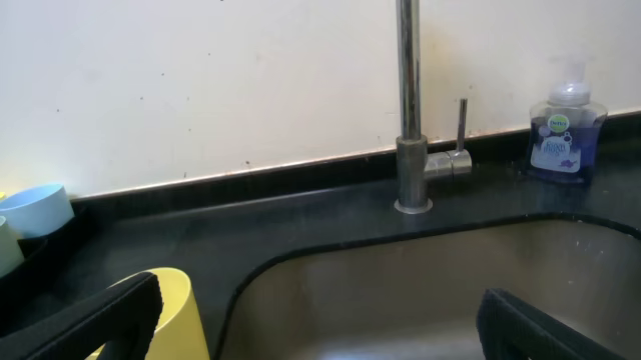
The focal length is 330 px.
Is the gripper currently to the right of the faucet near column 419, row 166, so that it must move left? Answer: no
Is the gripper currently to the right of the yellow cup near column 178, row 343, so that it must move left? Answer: yes
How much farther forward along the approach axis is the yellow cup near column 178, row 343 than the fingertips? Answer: Looks like 0.064 m.
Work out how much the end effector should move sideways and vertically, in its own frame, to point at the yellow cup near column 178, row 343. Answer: The gripper should go 0.091 m to the left and 0.113 m down.
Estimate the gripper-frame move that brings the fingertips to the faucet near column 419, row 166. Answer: The TCP reaches the faucet near column 419, row 166 after a tool-frame translation of 0.117 m to the right, 0.097 m down and 0.298 m forward.
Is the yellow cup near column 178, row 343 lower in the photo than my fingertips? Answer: Yes.
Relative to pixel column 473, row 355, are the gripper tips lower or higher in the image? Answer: The gripper tips are higher in the image.
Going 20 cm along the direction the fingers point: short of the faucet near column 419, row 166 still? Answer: yes
